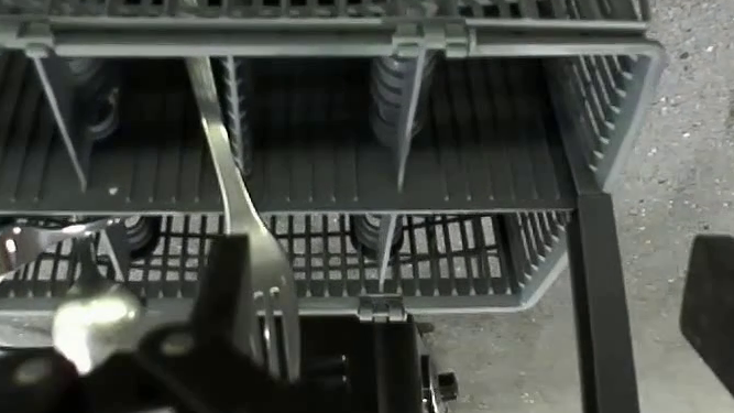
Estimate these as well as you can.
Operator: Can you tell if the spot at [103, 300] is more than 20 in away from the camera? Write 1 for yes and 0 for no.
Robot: 0
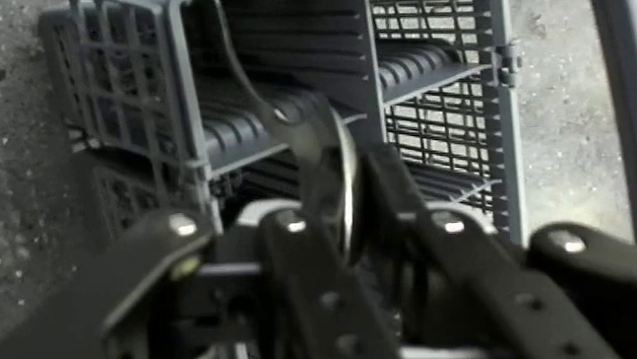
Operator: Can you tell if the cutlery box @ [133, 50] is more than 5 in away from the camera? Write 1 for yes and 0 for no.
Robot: 1
